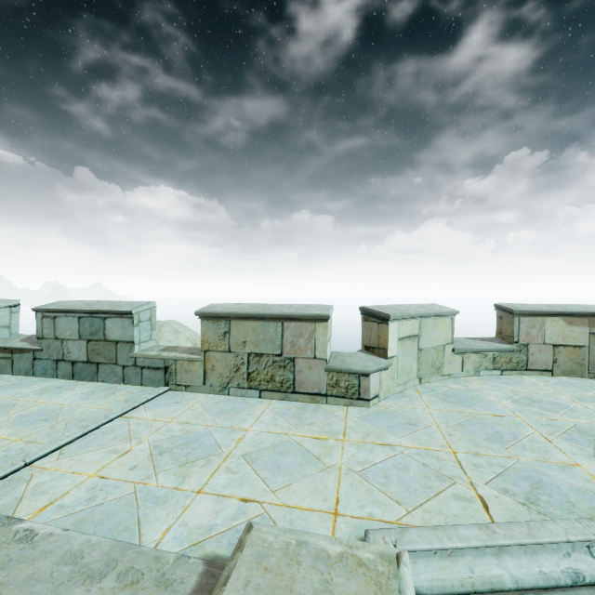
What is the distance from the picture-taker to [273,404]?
475 centimetres

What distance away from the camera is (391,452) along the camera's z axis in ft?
11.1

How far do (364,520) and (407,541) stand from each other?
0.40m

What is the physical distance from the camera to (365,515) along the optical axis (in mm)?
2430

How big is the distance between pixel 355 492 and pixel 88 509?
2.28 metres

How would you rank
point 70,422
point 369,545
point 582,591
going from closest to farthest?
point 369,545, point 582,591, point 70,422

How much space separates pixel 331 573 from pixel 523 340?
22.6 feet

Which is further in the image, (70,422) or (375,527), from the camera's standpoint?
(70,422)

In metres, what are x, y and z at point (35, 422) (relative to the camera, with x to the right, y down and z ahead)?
(-3.50, 1.67, 3.98)

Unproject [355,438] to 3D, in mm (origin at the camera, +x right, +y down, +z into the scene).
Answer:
(721, 1749, 3693)

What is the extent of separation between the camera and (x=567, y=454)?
336 centimetres

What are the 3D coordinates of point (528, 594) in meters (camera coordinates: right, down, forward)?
(1.52, 1.96, 1.96)

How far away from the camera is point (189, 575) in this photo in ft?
5.72

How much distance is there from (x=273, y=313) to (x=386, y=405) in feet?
7.62

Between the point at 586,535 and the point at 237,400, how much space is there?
416 cm

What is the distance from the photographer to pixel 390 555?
162 cm

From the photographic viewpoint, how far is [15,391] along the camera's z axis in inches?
203

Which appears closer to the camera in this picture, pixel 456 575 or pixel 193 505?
pixel 456 575

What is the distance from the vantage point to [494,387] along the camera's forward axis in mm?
5684

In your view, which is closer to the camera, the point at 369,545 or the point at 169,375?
the point at 369,545

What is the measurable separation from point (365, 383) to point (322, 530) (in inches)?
101

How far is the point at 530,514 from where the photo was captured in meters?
2.45

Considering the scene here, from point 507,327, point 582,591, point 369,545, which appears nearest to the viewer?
point 369,545
